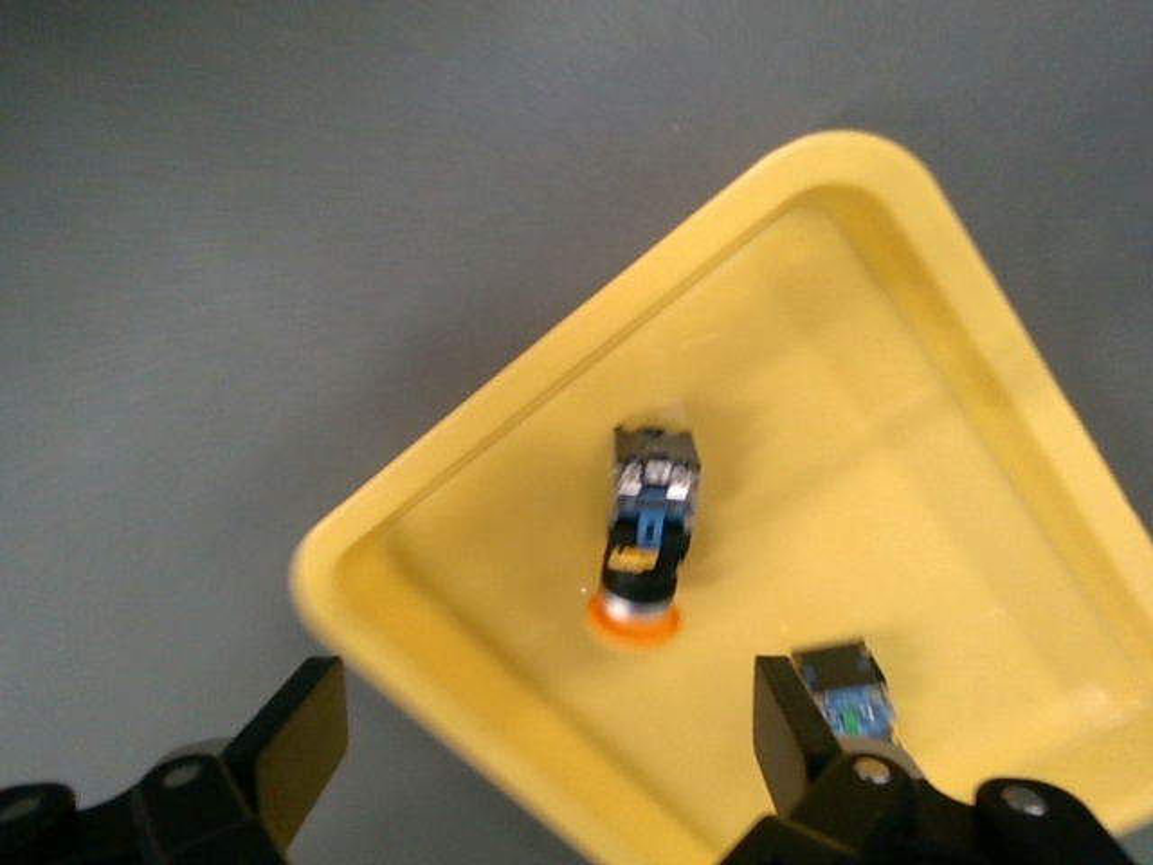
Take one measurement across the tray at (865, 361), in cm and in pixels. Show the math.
True size ≈ 27.0 cm
Edge pixels: (546, 822), (1065, 400)
Apparent size = √((1065 − 546)² + (822 − 400)²) = 669 px
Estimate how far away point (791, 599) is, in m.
0.297
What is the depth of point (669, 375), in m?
0.258
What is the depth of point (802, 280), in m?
0.244
